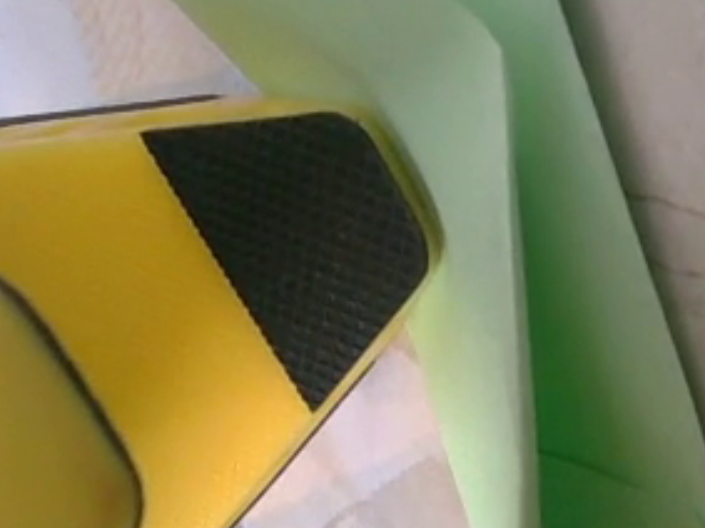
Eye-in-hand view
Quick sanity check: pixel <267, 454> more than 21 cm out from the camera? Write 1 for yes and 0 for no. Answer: 0
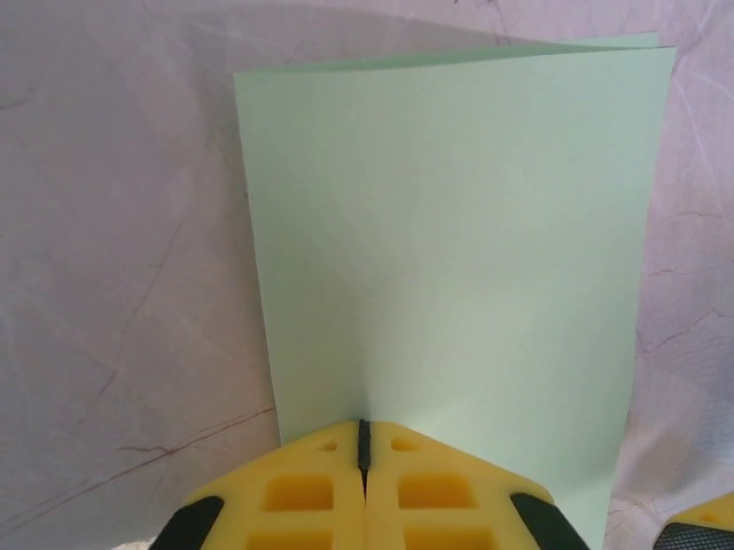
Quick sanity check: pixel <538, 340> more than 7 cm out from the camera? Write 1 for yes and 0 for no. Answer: 1
